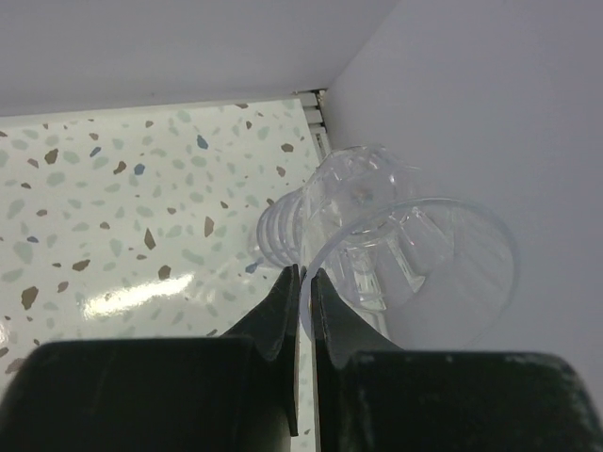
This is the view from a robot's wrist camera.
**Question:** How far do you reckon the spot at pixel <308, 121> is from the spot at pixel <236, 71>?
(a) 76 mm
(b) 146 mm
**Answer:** (b) 146 mm

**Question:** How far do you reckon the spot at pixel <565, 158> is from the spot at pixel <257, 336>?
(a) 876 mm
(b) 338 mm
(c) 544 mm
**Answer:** (b) 338 mm

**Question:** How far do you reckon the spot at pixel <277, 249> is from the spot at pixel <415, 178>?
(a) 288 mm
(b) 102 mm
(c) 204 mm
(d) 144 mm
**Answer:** (c) 204 mm

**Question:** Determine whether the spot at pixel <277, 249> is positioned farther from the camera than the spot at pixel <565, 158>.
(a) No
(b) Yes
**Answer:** (b) Yes

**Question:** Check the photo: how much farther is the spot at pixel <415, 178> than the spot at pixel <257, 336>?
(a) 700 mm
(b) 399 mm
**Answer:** (b) 399 mm

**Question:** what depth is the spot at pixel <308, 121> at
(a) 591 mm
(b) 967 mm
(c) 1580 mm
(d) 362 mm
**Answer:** (a) 591 mm

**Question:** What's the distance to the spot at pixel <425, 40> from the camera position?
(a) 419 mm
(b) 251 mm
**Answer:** (a) 419 mm

